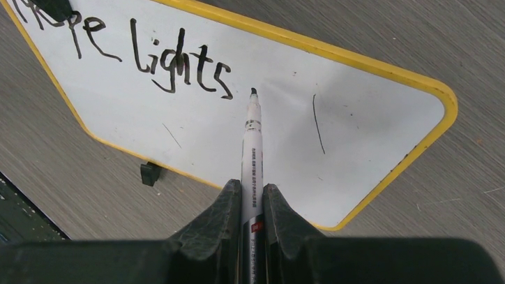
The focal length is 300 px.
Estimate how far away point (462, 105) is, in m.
0.32
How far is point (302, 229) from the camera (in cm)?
8.8
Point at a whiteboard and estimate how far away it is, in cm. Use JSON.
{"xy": [156, 65], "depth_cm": 20.7}
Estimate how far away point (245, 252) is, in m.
0.11
